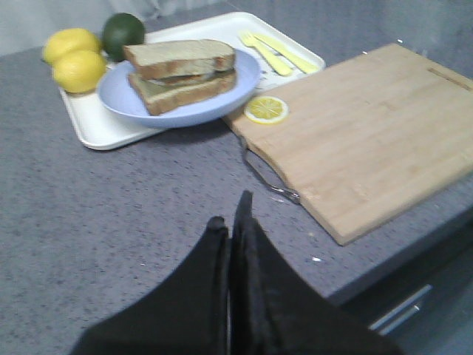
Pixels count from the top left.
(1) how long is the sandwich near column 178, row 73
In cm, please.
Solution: Roughly 15.1 centimetres
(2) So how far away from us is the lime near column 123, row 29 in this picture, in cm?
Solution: Roughly 57.3 centimetres
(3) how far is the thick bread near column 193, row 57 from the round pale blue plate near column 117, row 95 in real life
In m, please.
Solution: Roughly 0.126 metres
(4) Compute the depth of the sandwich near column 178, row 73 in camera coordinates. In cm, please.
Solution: Roughly 45.5 centimetres
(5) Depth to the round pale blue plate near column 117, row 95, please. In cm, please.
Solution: Roughly 50.5 centimetres
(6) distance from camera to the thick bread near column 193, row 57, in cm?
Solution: Roughly 46.3 centimetres
